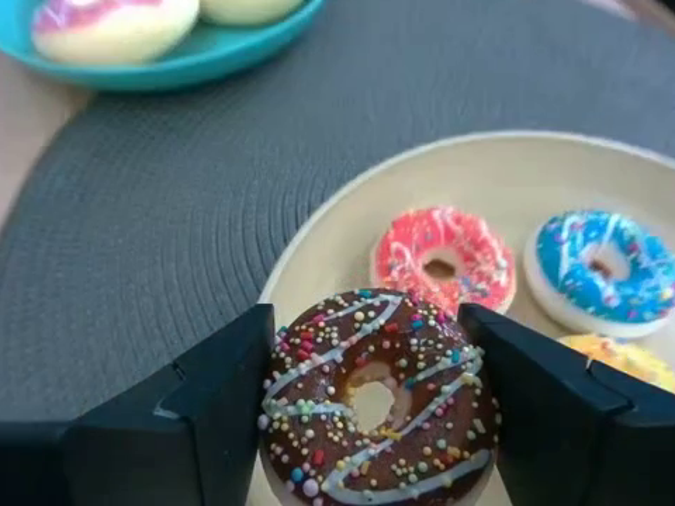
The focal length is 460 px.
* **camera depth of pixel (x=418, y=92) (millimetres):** 238
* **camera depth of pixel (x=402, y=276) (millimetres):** 153
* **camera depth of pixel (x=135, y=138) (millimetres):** 217
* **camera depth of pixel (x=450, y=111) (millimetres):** 230
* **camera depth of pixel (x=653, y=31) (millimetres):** 270
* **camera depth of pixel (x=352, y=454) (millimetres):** 78
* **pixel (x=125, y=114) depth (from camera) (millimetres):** 226
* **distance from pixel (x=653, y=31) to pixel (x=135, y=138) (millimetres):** 298
